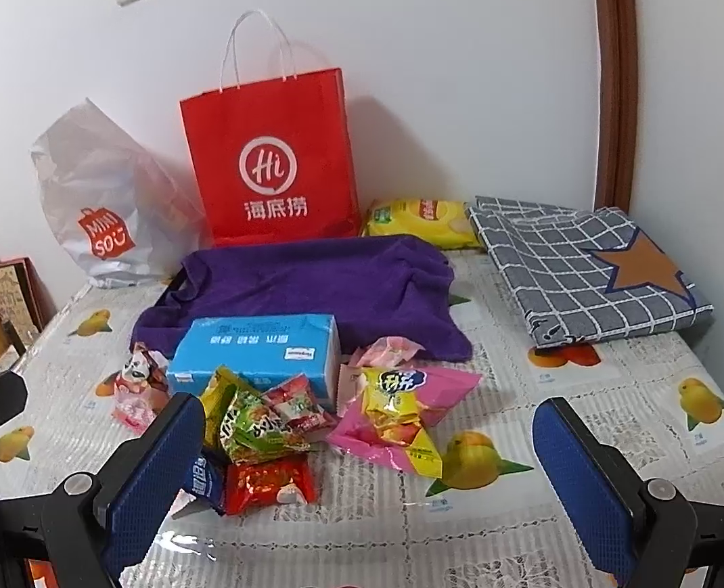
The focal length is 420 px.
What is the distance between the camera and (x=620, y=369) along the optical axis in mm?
363

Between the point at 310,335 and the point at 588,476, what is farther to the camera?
the point at 310,335

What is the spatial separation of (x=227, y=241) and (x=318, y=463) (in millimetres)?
403

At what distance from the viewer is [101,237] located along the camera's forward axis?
1.861ft

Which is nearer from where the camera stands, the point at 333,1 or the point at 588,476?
the point at 588,476

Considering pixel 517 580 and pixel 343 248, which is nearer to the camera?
pixel 517 580

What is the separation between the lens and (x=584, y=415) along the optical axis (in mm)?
327

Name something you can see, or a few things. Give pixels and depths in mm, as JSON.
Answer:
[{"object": "pink pack", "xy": [400, 411], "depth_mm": 296}]

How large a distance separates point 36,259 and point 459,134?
96.1 centimetres

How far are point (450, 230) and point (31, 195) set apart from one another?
0.87 m

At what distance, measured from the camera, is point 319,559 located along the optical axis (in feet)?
0.82

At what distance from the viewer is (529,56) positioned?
0.56 m

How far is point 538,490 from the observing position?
27.3 centimetres

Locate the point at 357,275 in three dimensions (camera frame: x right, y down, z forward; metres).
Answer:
(-0.006, -0.025, 0.566)

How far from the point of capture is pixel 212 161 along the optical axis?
546 mm

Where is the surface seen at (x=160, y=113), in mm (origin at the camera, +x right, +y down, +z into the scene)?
(-354, -312, 616)

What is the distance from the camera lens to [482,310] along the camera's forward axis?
47.2 centimetres

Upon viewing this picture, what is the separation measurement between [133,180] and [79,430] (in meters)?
0.36
